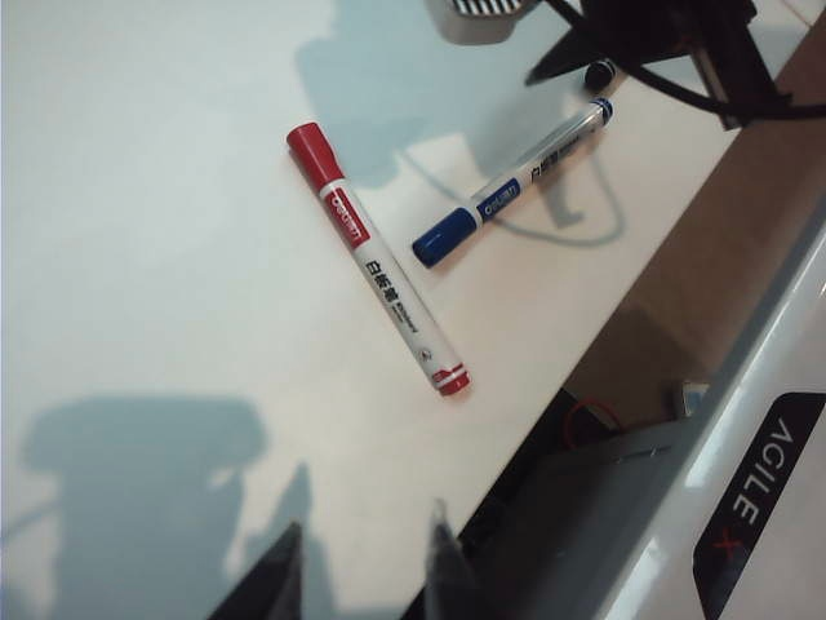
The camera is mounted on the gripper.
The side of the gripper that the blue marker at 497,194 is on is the right.
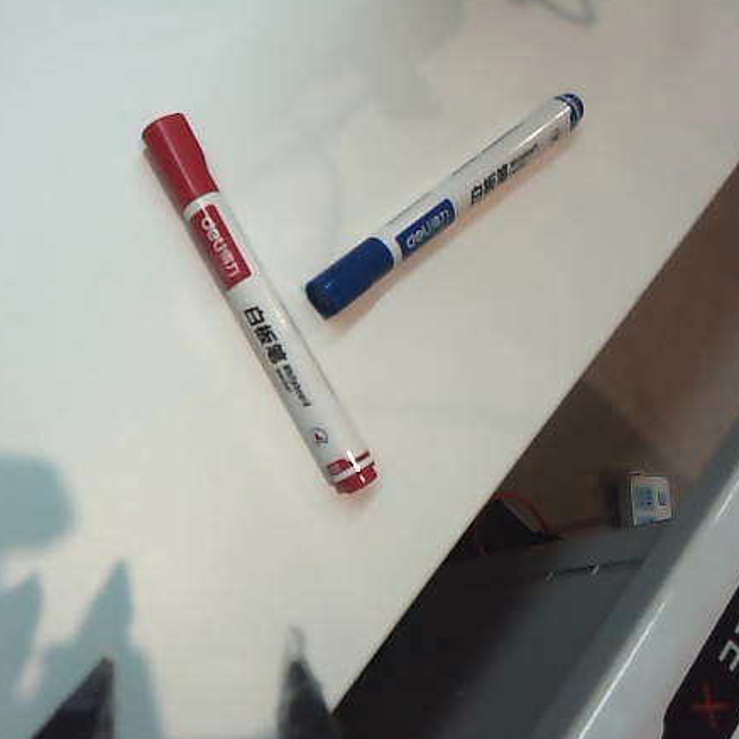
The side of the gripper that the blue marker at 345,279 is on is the right.
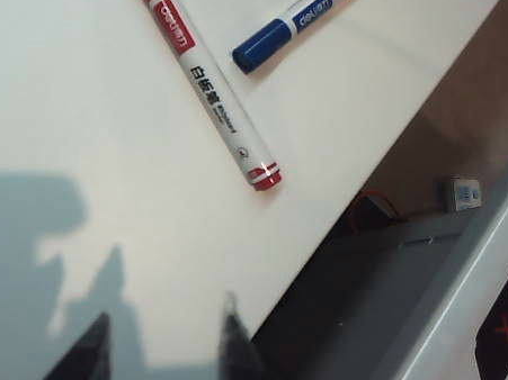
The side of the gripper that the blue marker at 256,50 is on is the right.
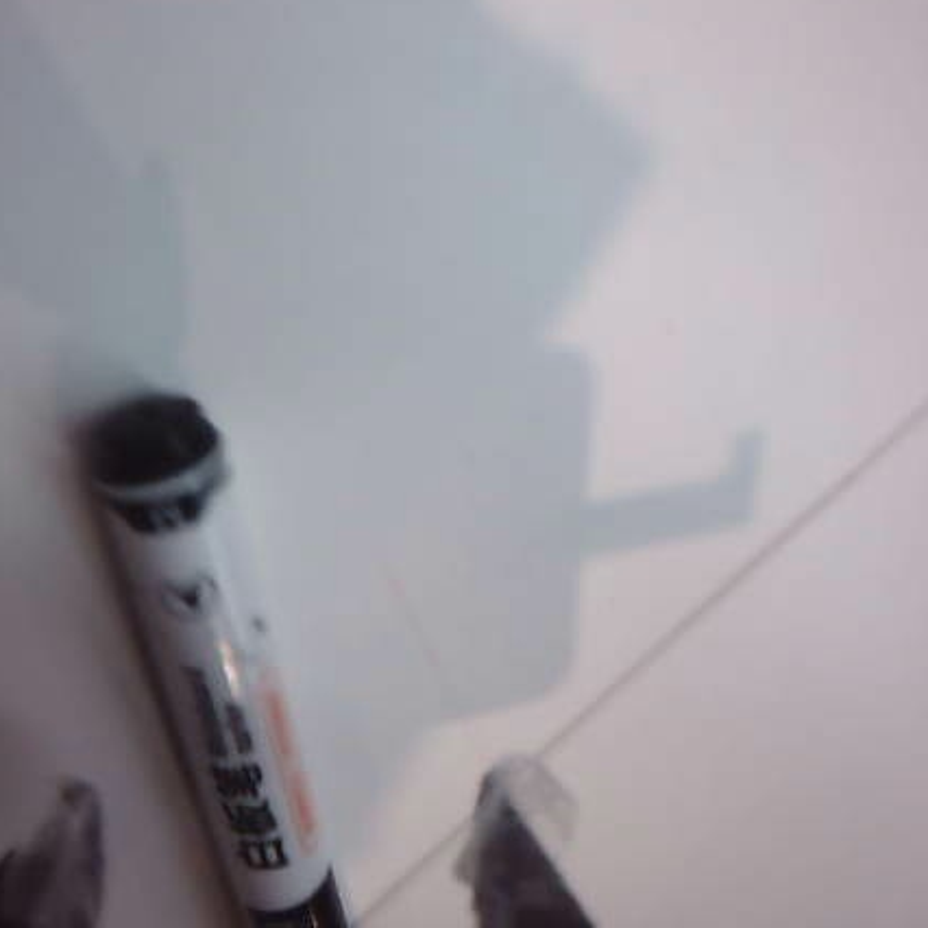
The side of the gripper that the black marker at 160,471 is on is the left.
